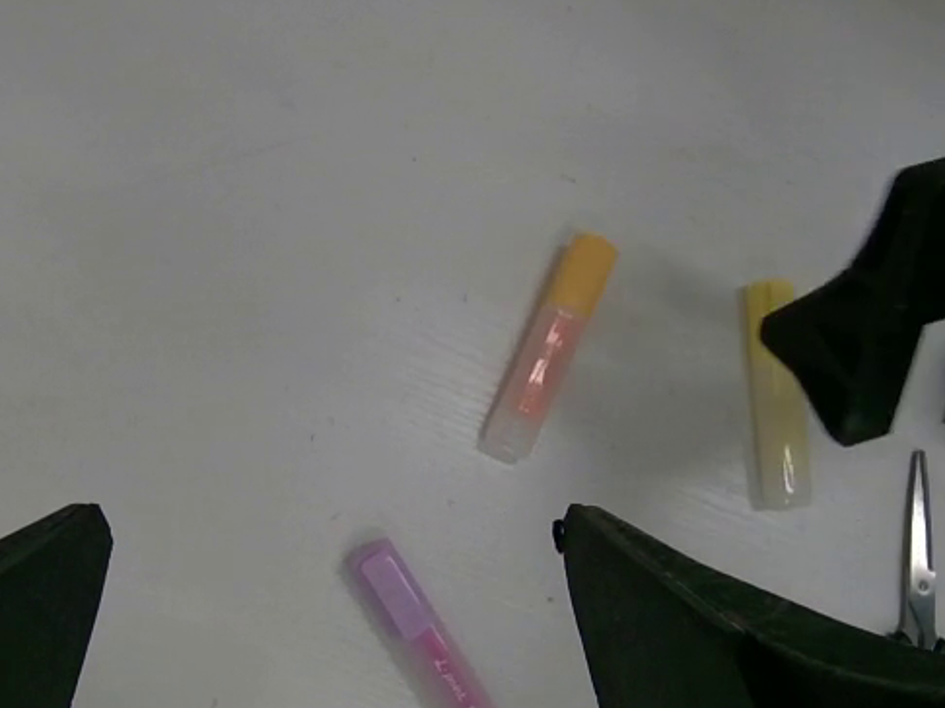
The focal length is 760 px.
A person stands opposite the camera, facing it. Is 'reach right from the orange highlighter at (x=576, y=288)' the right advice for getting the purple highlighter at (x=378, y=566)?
yes
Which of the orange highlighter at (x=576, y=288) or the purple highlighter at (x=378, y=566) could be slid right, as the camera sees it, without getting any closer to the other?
the orange highlighter
